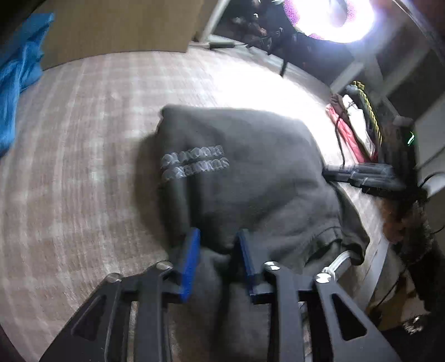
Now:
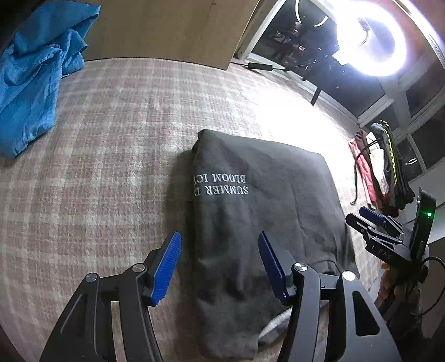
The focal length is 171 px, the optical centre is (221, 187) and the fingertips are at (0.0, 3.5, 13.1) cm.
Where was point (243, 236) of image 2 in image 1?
[229, 216]
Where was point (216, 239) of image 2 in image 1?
[196, 224]
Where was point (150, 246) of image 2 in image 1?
[124, 248]
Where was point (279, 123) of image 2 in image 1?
[250, 93]
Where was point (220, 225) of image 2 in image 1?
[198, 208]
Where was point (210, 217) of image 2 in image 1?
[185, 201]
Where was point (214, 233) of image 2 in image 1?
[192, 219]
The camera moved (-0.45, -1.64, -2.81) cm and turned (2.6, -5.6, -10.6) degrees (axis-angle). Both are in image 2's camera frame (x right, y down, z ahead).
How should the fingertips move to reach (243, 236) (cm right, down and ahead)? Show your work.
Match in image 1: (229, 216)
Lens distortion: too large to triangulate
Estimated depth ≈ 15.1 cm
Right of the camera = (x - centre x) · depth / focal length = (243 - 221) · 15.1 / 171 = 1.9 cm
Down from the camera = (y - centre y) · depth / focal length = (236 - 187) · 15.1 / 171 = 4.3 cm
From the fingertips = (right, down, depth) - fingertips = (1.9, 4.3, 15.1) - (0.0, 3.5, 13.1) = (1.9, 0.8, 2.0) cm
Between the fingers? no
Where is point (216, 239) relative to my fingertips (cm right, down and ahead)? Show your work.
Match in image 1: (196, 224)
Lens distortion: small
Without the rotation = (196, 224) rotated by (-2.6, 5.6, 10.6) degrees = (206, 228)
Disparity in y = 228 - 239 = -11 px
Pixels from centre = 228 - 187 = 41 px
Depth = (focal length · move down - pixels from centre · move ahead) / disparity = (171 · (-1.64) - 41 · (-2.81)) / (-11) = (-280.44 - (-115.21)) / (-11) = -165.23 / (-11) = 15.0 cm
Right of the camera = (x - centre x) · depth / focal length = (216 - 221) · 15.0 / 171 = -0.4 cm
Down from the camera = (y - centre y) · depth / focal length = (239 - 187) · 15.0 / 171 = 4.6 cm
From the fingertips = (right, down, depth) - fingertips = (-0.4, 4.6, 15.0) - (0.0, 3.5, 13.1) = (-0.4, 1.1, 1.9) cm
Between the fingers? no
